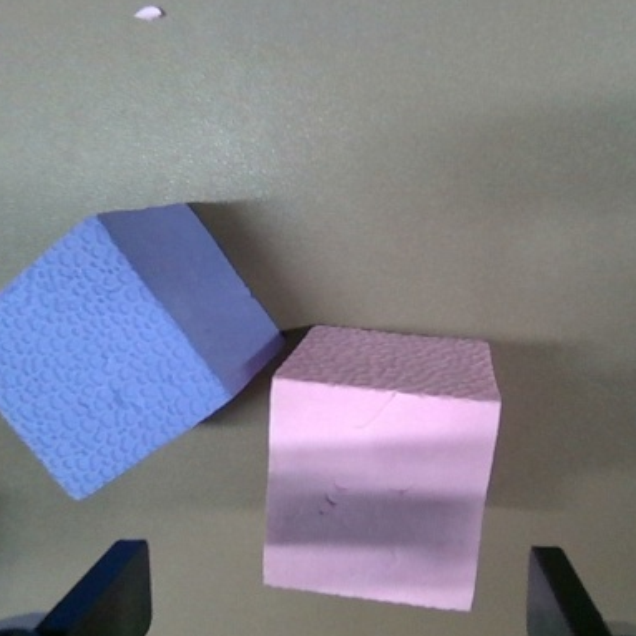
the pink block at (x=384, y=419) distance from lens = 17 centimetres.
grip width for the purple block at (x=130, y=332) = 8 centimetres.
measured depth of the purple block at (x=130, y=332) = 17 centimetres.
